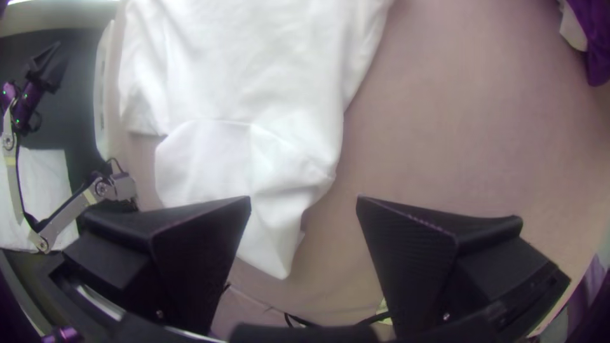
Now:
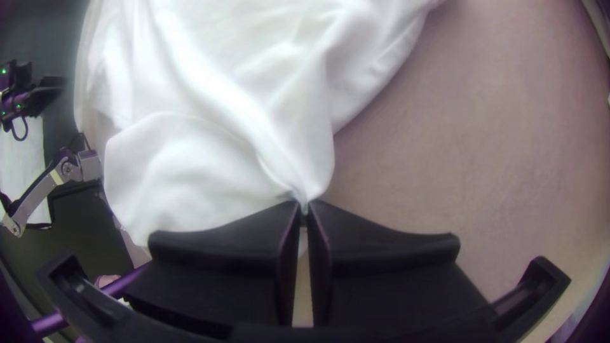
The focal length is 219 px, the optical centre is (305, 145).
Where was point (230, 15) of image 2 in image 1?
[257, 32]
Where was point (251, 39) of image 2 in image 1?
[277, 46]
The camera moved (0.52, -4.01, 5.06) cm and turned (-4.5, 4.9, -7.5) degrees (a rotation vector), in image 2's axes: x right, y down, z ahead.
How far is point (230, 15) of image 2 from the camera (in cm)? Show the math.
Match in image 1: (257, 32)
Lens distortion: too large to triangulate
Estimated depth ≈ 12.3 cm
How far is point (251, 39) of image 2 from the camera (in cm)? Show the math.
Match in image 1: (277, 46)
Lens distortion: too large to triangulate
Estimated depth ≈ 12.0 cm
